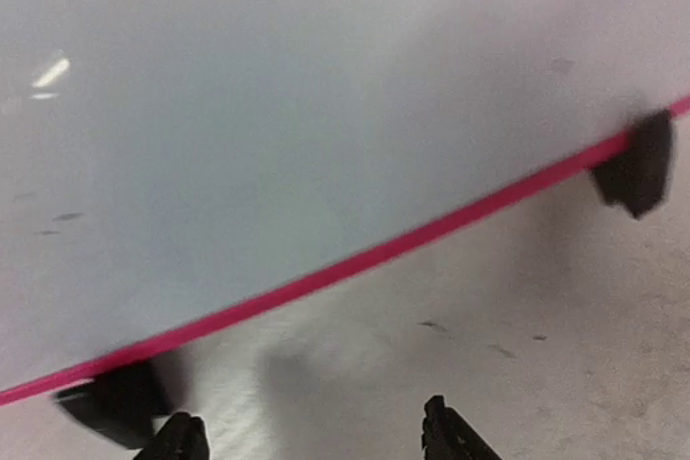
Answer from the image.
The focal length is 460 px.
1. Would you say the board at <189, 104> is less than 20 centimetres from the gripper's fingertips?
yes
